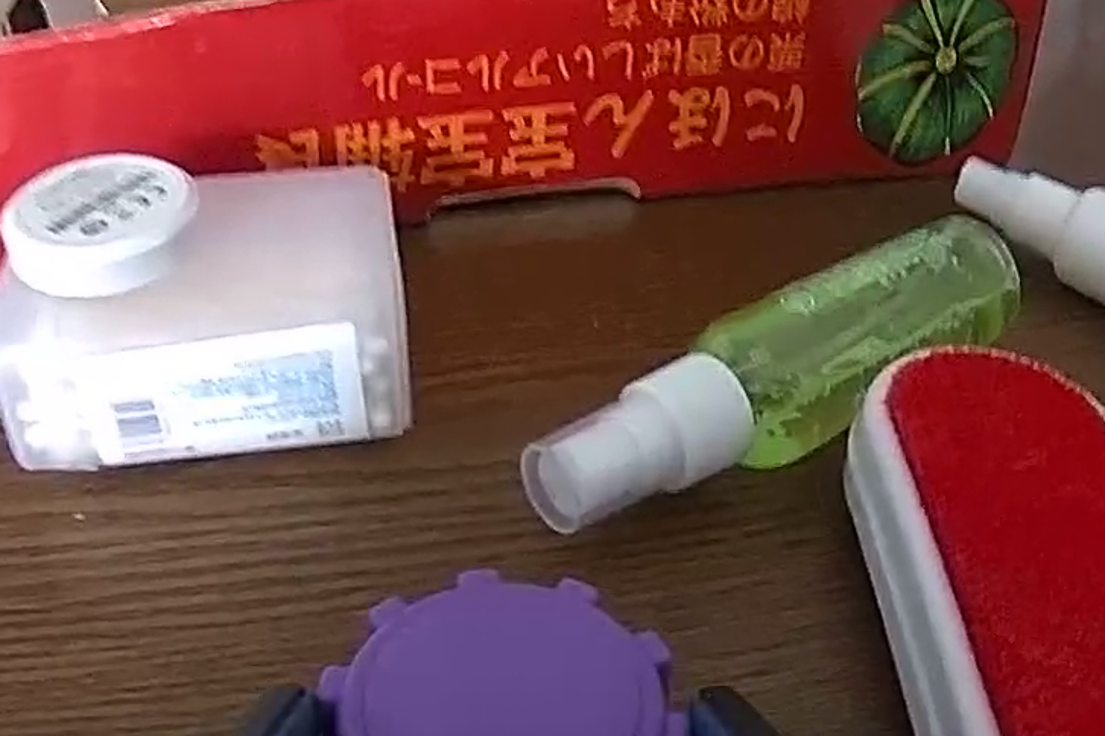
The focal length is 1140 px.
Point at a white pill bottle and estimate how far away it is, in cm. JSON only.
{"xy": [212, 335], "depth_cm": 20.8}
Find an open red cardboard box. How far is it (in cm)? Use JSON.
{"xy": [455, 107], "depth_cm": 28.5}
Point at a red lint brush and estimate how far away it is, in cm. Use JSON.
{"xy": [1063, 593], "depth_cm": 16.4}
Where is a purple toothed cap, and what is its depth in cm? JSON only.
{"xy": [500, 730], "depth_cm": 14.5}
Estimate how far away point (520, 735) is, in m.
0.145
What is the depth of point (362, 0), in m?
0.260
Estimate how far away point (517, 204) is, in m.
0.317
